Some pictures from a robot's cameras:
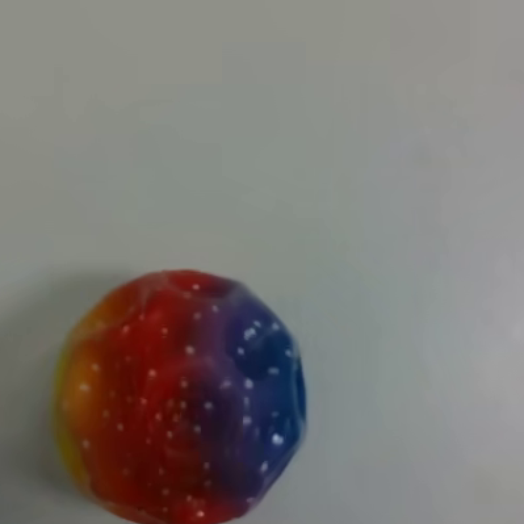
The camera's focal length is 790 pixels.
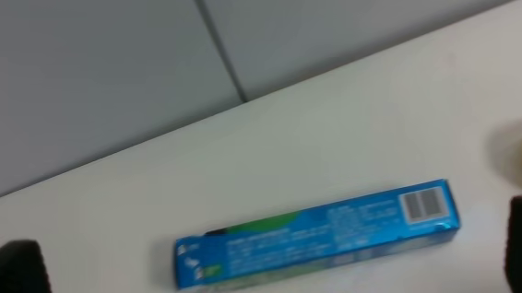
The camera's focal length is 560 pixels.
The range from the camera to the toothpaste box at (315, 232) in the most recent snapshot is 45.3cm.
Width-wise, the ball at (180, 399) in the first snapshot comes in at 5.8cm.
